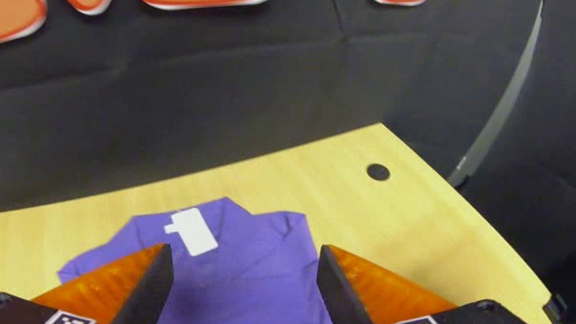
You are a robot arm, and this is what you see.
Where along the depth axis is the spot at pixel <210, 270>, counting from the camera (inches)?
18.1 inches
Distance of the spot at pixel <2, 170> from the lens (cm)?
33.3 centimeters
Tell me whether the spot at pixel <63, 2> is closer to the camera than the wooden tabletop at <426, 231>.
yep
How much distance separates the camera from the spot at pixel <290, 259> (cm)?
49.2 centimeters
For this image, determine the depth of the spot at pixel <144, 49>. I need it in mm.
294 millimeters
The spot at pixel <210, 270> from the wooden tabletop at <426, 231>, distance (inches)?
16.8 inches
